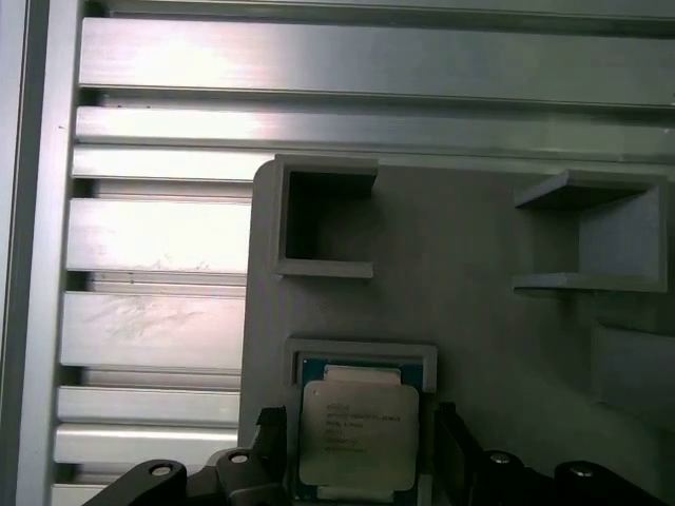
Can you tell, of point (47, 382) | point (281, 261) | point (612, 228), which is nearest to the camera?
point (281, 261)

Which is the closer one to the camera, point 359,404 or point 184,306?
point 359,404

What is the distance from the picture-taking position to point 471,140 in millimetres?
182

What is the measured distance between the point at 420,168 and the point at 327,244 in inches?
1.96

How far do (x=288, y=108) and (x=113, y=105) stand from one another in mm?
78

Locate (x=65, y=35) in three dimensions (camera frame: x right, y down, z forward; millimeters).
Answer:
(-118, -98, 182)

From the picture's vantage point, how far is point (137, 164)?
0.180 m

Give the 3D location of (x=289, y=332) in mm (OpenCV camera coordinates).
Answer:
(-18, 30, 168)

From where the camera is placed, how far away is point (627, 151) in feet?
0.596

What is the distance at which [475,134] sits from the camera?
18.2 cm

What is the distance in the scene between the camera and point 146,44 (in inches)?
7.16

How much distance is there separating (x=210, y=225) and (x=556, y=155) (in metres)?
0.153

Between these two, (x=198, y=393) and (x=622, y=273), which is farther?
(x=198, y=393)

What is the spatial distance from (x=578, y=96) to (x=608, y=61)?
0.021 m

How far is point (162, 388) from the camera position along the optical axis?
0.176 m

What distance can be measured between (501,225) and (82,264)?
0.177 meters

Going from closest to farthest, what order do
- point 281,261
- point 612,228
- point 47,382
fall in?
point 281,261, point 612,228, point 47,382

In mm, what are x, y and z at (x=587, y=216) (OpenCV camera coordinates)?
(100, -16, 165)

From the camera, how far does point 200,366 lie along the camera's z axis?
17.5 centimetres

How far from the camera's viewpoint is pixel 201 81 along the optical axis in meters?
0.181

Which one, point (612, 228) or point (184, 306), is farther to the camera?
point (184, 306)

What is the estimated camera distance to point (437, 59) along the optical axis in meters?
0.182
